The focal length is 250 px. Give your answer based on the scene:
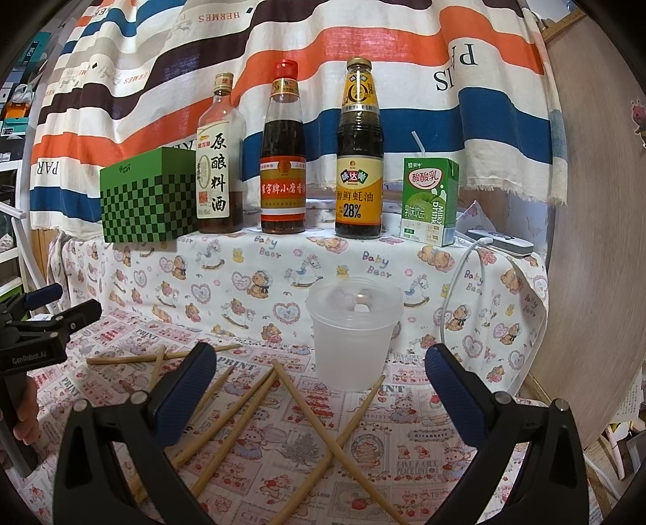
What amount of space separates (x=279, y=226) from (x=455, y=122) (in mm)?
283

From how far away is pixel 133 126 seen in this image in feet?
0.98

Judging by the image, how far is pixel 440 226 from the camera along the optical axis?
0.865ft

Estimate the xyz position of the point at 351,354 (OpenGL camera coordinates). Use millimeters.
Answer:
(28, -75, -217)

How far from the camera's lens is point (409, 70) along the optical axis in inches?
9.67

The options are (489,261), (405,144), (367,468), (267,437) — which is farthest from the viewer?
(405,144)

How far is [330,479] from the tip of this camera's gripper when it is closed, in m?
0.12

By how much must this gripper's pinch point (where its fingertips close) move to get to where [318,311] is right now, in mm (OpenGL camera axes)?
(-4, 1, -93)

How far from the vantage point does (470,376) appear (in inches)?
2.88

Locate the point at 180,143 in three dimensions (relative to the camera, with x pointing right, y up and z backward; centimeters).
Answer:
(-27.5, 25.2, -37.8)

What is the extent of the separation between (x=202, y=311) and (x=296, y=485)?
27.7 centimetres

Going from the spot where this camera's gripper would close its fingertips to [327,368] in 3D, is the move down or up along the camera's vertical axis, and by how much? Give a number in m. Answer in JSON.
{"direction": "down", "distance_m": 0.061}

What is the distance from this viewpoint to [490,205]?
13.29 inches

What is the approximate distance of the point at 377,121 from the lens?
0.25 meters

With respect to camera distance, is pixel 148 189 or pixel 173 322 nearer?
pixel 148 189

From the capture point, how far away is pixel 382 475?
13.9 cm

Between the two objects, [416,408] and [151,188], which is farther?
[151,188]

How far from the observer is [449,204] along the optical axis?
257 millimetres

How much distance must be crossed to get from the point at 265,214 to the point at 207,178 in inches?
4.10

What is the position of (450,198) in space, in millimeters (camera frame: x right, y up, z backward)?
(152, 87, -253)

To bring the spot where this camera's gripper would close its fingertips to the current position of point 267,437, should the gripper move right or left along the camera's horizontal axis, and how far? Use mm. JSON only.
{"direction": "left", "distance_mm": 48}

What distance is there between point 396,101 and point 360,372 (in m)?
0.34

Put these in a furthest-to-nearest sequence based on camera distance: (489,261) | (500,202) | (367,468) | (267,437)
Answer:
(500,202), (489,261), (267,437), (367,468)

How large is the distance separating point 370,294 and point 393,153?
0.651 feet

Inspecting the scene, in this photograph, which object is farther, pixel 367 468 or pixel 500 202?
pixel 500 202

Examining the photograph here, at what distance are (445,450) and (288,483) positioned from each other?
0.437 ft

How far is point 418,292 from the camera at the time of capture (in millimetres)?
278
